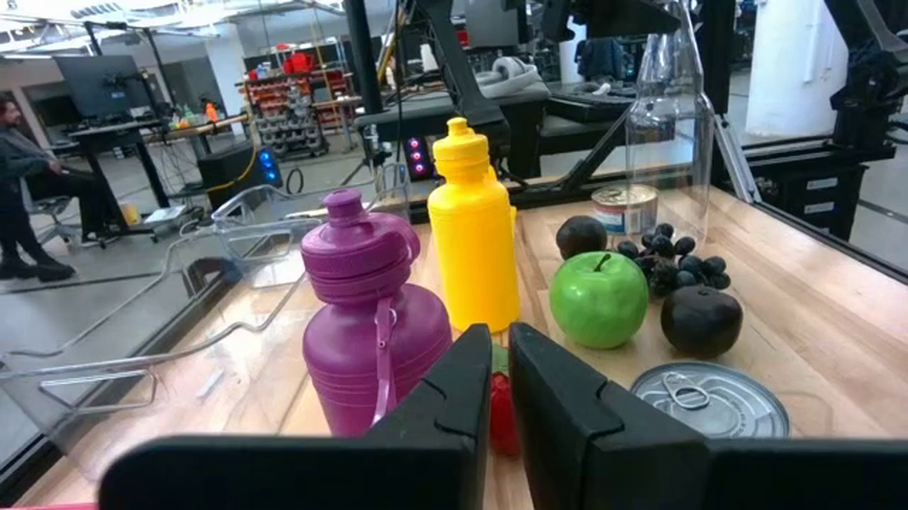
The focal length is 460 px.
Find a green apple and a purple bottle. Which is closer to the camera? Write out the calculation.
Green apple: at (600, 295), depth ≈ 35.9 cm
Purple bottle: at (376, 337), depth ≈ 19.6 cm
Depths: 19.6 < 35.9
Closer: purple bottle
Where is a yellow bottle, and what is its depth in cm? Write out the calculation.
Position in the image: (471, 218)
Edge pixels: (453, 119), (491, 330)
Span in the image = √((491 − 453)² + (330 − 119)²) = 214 px
Physical span ≈ 19.5 cm
Depth = focal length × physical span / span in the image = 460 × 19.5 / 214 = 41.9 cm
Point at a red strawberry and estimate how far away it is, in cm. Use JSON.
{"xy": [502, 424], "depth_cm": 28.6}
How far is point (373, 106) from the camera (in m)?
1.123
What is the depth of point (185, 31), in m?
4.550
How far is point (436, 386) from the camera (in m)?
0.072
